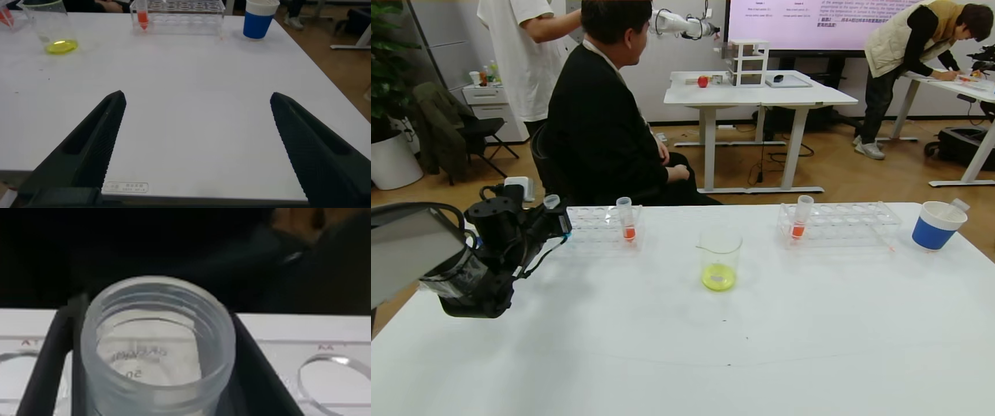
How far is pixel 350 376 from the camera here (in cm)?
26.7

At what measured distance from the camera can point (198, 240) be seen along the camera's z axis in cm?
43.7

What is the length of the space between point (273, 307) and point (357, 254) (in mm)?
107

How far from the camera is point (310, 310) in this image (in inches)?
19.99

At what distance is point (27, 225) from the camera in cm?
39.3

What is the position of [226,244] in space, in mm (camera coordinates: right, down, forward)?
(37, -65, 466)

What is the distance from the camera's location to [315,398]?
0.251 m

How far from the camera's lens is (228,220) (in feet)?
1.471

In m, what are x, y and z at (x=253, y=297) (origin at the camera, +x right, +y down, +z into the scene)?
(0.067, -0.014, 0.495)

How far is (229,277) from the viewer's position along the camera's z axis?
458 millimetres

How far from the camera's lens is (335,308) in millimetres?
523

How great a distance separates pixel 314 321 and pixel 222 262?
0.165 meters

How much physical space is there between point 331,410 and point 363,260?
12.52 inches

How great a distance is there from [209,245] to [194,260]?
21mm

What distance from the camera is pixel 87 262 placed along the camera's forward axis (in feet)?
1.345

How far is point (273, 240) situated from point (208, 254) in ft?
0.273

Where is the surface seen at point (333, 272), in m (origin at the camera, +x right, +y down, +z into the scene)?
(0.148, -0.041, 0.513)
